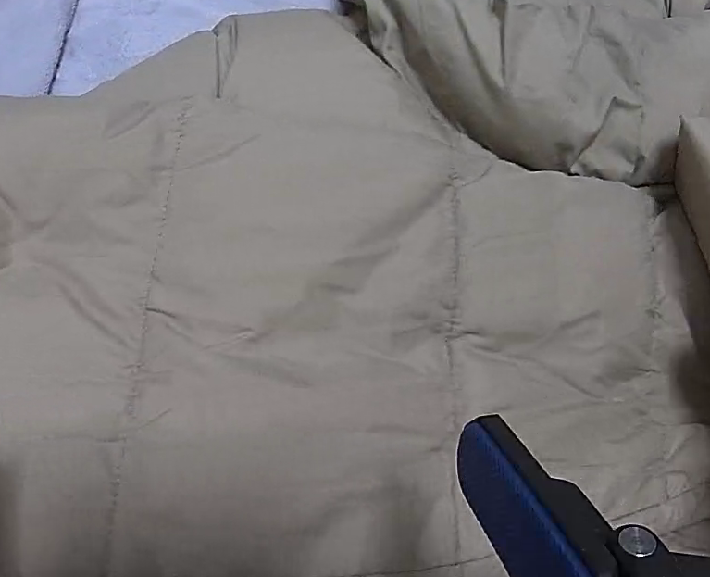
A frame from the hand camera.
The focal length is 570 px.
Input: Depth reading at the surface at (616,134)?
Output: The surface at (616,134) sits about 9.3 inches away.
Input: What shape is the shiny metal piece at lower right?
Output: Round, like a disc
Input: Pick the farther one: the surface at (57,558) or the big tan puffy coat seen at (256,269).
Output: The big tan puffy coat seen at (256,269) is the farther one.
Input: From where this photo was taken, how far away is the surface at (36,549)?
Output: The surface at (36,549) sits about 4.8 inches away.
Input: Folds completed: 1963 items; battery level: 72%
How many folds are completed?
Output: 1963 items
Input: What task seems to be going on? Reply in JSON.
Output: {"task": "handling or folding a padded garment"}
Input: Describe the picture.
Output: A tan, quilted, puffy garment lies spread over a pale surface, with a black and blue gripper finger at the lower right.
